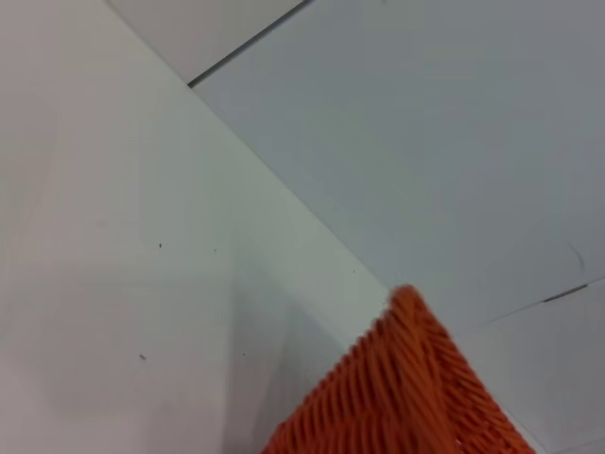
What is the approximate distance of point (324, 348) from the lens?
0.392 metres

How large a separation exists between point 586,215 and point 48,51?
16.23 inches

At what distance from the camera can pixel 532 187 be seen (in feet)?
1.496

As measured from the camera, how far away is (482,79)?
1.262 ft

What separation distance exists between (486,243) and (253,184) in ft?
0.728

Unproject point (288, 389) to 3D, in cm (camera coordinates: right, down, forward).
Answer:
(-0.4, 9.1, 32.7)

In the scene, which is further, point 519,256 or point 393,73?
point 519,256

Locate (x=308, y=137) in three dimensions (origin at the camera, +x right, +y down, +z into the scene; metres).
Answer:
(0.009, -0.068, 0.425)

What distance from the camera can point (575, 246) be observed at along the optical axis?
50.5cm

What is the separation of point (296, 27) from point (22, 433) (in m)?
0.274

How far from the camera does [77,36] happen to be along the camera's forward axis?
0.315 meters

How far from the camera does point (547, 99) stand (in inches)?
15.48

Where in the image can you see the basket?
[406, 398]

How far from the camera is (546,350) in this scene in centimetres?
64.2

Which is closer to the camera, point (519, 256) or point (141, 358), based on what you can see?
point (141, 358)

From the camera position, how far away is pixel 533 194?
18.16 inches

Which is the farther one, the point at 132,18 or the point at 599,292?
the point at 599,292

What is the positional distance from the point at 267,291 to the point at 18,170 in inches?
6.67
